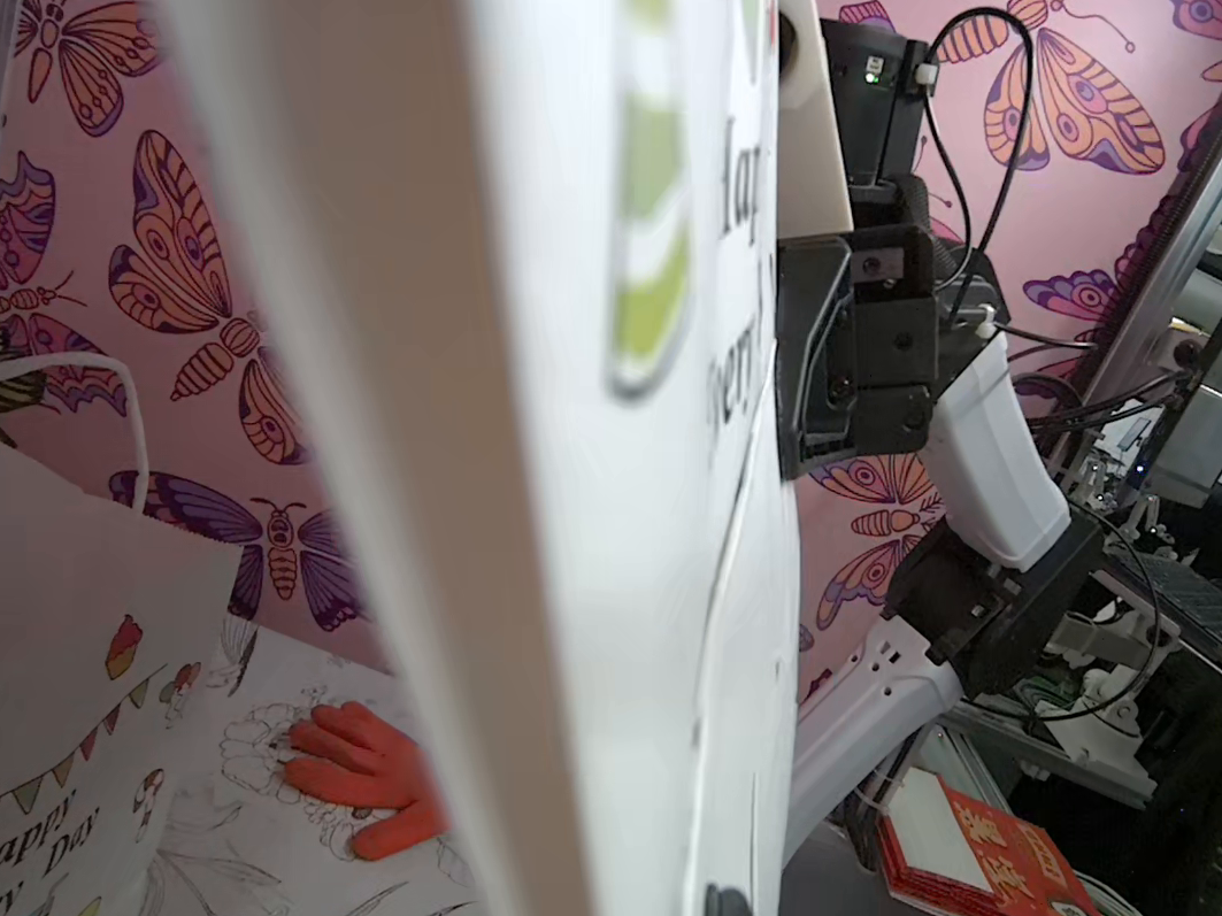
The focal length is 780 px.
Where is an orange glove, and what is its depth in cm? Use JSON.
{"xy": [369, 771], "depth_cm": 63.0}
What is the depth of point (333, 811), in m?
0.597
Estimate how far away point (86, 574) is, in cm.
35.8
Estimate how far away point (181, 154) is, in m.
0.661
